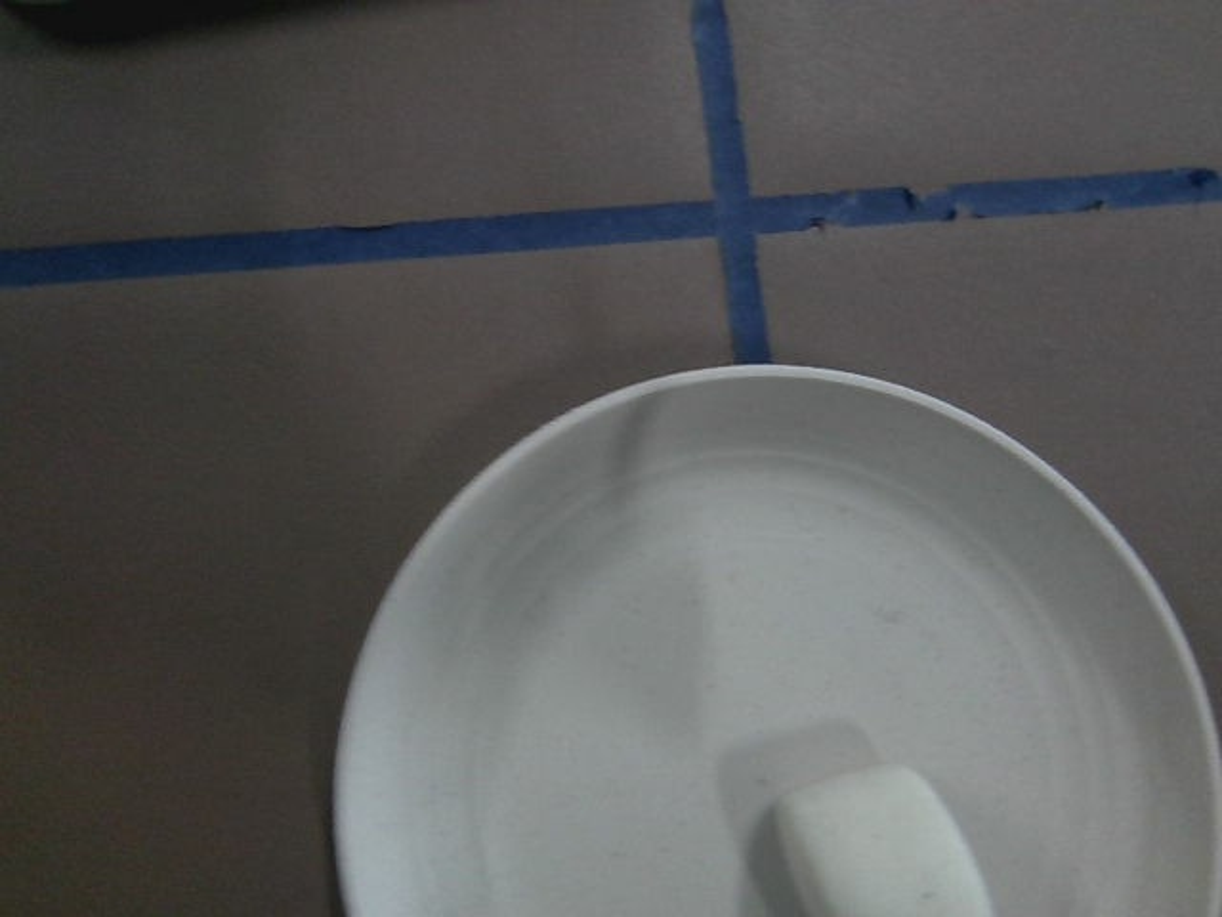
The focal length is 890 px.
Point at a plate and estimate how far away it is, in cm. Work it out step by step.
Pixel: (575, 669)
Endpoints: (367, 640), (1184, 640)
Size in pixels = 1184 - 367 = 817 px
Physical size: about 18.9 cm
Depth = focal length * physical size / size in pixels = 890 * 18.9 / 817 = 20.6 cm
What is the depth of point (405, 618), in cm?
20.2
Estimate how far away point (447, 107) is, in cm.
23.8
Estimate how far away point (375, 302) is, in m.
0.234
